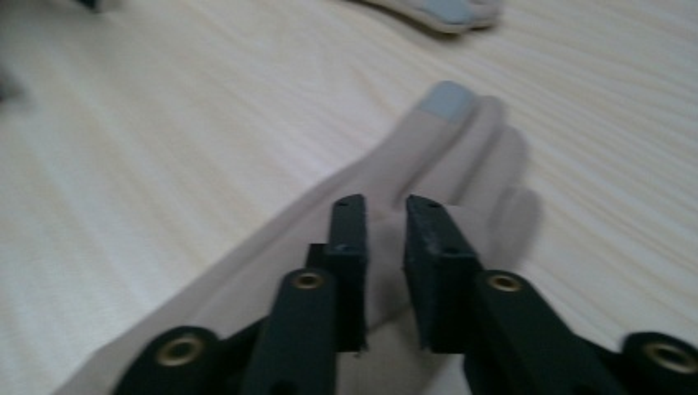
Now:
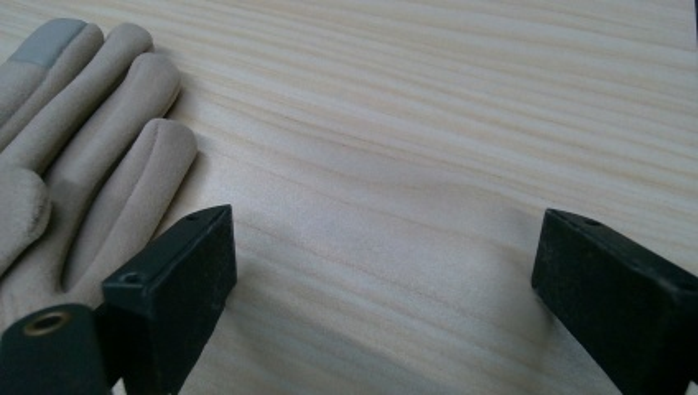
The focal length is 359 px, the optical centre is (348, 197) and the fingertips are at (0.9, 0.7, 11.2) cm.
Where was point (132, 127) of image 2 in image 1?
[503, 187]
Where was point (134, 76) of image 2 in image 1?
[507, 146]
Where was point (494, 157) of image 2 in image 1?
out of view
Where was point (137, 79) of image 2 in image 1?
[510, 149]
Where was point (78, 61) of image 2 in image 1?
[466, 122]
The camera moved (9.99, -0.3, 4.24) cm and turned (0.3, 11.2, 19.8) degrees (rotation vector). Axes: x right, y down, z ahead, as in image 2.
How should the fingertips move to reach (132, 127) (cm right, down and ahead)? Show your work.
Match in image 1: (503, 187)
Lens distortion: small
With the camera's turn undone = (503, 187) rotated by (-0.3, -11.2, -19.8) degrees = (415, 152)
Shift in x = 415 - 132 = 283 px
Pixels from centre = 415 - 348 = 67 px
Depth = (focal length × move right - pixels from centre × move ahead) / shift = (359 × 9.99 - 67 × 4.24) / 283 = (3586.41 - 284.08) / 283 = 3302.33 / 283 = 11.7 cm
Right of the camera = (x - centre x) × depth / focal length = (132 - 348) × 11.7 / 359 = -7.0 cm
Down from the camera = (y - centre y) × depth / focal length = (127 - 197) × 11.7 / 359 = -2.3 cm
From the fingertips = (right, down, depth) - fingertips = (-7.0, -2.3, 11.7) - (0.9, 0.7, 11.2) = (-7.9, -3.0, 0.5) cm
Between the fingers? no
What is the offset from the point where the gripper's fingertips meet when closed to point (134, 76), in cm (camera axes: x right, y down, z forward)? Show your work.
Match in image 1: (507, 146)
Lens distortion: small
With the camera's turn undone = (507, 146) rotated by (-0.3, -11.2, -19.8) degrees = (406, 114)
Shift in x = 406 - 134 = 272 px
Pixels from centre = 406 - 348 = 58 px
Depth = (focal length × move right - pixels from centre × move ahead) / shift = (359 × 9.99 - 58 × 4.24) / 272 = (3586.41 - 245.92) / 272 = 3340.49 / 272 = 12.3 cm
Right of the camera = (x - centre x) × depth / focal length = (134 - 348) × 12.3 / 359 = -7.3 cm
Down from the camera = (y - centre y) × depth / focal length = (76 - 197) × 12.3 / 359 = -4.1 cm
From the fingertips = (right, down, depth) - fingertips = (-7.3, -4.1, 12.3) - (0.9, 0.7, 11.2) = (-8.2, -4.8, 1.1) cm
Between the fingers? no
